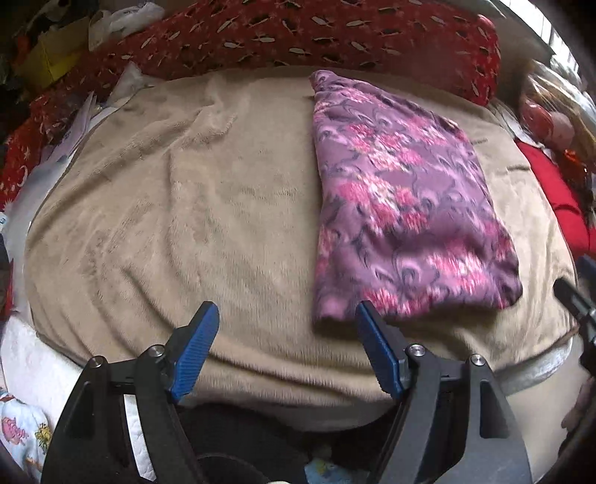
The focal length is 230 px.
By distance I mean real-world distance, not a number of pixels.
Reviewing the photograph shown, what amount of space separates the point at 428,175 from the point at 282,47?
0.467 m

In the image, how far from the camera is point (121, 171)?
0.229 m

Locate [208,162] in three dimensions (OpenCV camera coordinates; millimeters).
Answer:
(-85, -87, 222)

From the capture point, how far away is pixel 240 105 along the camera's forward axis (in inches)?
11.31

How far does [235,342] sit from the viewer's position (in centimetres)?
15.0

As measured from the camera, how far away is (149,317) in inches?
6.06

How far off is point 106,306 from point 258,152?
21.8cm

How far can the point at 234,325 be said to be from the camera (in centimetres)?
15.5

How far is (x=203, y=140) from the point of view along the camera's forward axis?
0.787 ft

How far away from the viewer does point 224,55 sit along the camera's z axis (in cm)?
39.4

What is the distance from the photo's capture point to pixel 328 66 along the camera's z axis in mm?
407

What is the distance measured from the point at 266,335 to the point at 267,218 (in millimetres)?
94

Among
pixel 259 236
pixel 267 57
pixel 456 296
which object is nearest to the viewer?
pixel 456 296

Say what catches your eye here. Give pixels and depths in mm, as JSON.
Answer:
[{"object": "purple garment", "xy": [406, 209], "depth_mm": 151}, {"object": "tan fleece blanket", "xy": [186, 223], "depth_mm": 187}]

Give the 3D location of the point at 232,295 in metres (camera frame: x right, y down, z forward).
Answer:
(-0.041, 0.037, 0.163)

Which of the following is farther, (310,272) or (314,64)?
(314,64)

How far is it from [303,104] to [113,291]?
1.075ft

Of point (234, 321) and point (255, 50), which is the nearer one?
point (234, 321)
